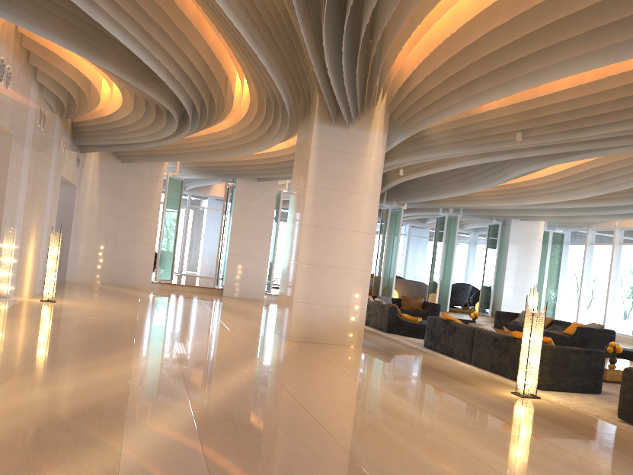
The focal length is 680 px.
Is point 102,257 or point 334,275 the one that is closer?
point 334,275

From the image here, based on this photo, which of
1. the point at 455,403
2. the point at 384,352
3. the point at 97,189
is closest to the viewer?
the point at 455,403

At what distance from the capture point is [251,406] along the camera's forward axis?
18.8ft

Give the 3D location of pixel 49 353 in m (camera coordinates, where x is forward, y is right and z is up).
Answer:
(7.17, -2.82, -1.23)

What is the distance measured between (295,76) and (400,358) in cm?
440

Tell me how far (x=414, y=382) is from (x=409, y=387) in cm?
44

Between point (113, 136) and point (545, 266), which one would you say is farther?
point (545, 266)

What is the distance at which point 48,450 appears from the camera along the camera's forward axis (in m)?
3.96

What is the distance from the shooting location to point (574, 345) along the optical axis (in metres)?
14.6

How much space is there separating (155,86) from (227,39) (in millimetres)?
2136

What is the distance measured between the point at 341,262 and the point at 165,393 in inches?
217

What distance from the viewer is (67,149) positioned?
629 inches

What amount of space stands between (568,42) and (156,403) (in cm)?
518

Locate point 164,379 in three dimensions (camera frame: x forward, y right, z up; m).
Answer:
(6.47, -1.46, -1.37)

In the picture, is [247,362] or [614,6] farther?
[247,362]

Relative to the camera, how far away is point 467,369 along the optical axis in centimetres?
973

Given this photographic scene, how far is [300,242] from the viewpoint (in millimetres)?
10825

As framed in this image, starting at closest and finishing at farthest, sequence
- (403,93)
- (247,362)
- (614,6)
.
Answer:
(614,6)
(247,362)
(403,93)

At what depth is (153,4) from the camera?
24.8 ft

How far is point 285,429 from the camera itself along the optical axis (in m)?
5.06

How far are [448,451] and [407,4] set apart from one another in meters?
4.46

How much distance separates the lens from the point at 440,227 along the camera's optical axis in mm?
22601

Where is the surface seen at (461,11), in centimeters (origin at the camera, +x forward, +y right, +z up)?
(717, 153, 237)
